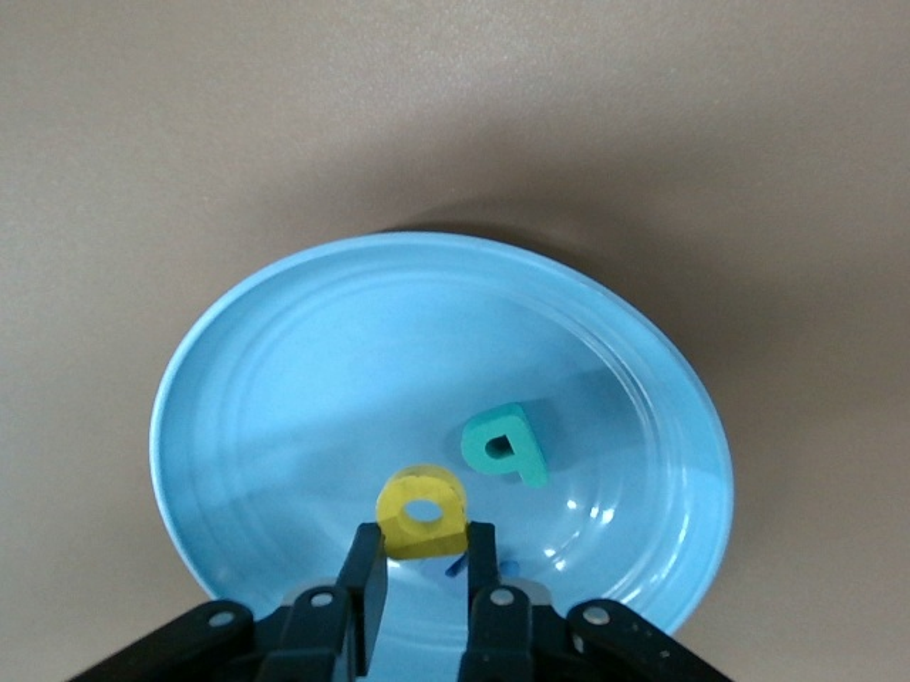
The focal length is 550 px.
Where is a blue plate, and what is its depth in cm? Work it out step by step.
Position in the image: (339, 370)
Opposite edges: (153, 418), (724, 437)
Apparent size = sqrt((724 - 153)^2 + (437 - 418)^2) = 571 px
Physical size: about 18.1 cm
Distance from the camera = focal length * physical size / apparent size = 550 * 18.1 / 571 = 17.4 cm
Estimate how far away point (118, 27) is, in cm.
15.8
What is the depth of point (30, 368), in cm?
20.7
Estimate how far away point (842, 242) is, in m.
0.17
